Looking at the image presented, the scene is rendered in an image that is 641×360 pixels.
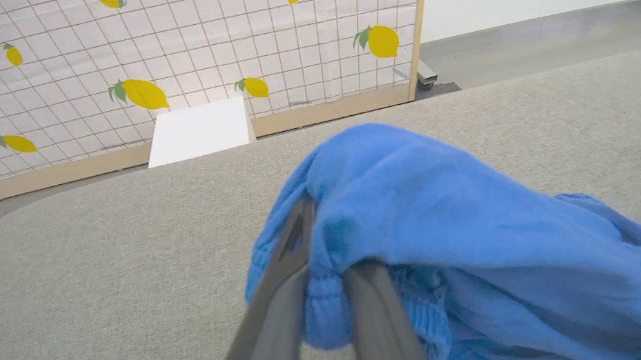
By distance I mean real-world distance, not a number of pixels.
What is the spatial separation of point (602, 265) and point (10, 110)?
1.019 metres

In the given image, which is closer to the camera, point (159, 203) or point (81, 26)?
point (159, 203)

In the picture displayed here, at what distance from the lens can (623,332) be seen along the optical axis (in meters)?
0.146

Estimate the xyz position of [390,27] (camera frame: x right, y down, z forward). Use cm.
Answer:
(17.0, -37.2, 82.1)

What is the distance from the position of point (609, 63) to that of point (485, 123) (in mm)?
227

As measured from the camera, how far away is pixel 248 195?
317 millimetres

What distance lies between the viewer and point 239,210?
0.305 metres

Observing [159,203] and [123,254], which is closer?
[123,254]

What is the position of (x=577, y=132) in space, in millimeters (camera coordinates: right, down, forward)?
(253, -48, 332)

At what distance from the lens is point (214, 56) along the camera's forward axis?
76.1 cm

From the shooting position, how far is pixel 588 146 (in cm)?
31.6

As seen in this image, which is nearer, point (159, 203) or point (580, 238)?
point (580, 238)

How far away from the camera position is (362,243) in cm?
8.4

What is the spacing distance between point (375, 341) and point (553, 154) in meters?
0.329

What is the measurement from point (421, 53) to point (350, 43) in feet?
1.234

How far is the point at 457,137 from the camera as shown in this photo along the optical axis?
34.4 centimetres

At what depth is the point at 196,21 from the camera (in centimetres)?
70.0

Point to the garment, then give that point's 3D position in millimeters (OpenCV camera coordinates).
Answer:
(478, 258), at (49, 24, 104)
